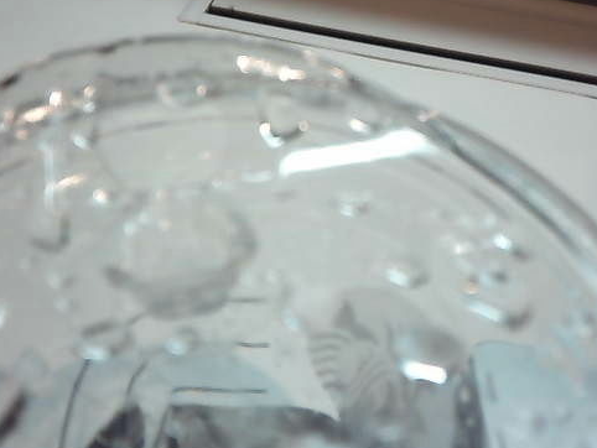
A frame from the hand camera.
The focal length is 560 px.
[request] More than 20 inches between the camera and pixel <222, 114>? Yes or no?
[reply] No.
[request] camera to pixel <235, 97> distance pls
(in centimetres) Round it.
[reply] About 31 centimetres.
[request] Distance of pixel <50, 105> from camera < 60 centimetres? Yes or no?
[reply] Yes.
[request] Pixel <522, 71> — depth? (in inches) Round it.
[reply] About 14 inches.
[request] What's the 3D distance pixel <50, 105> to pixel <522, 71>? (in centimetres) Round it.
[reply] About 29 centimetres.
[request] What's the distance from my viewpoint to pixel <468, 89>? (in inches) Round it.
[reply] About 13 inches.
